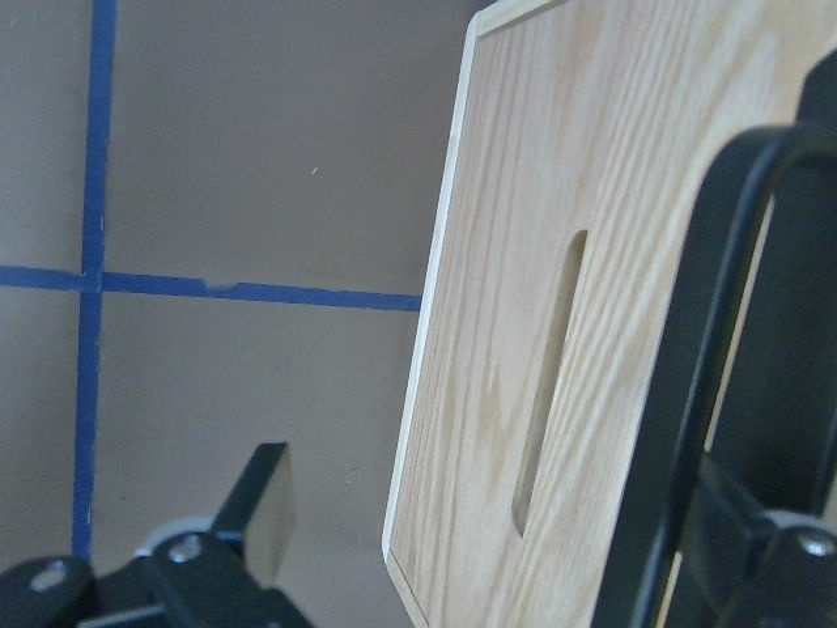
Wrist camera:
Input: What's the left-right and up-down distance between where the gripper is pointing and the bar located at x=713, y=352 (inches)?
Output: right 1.7; up 1.5
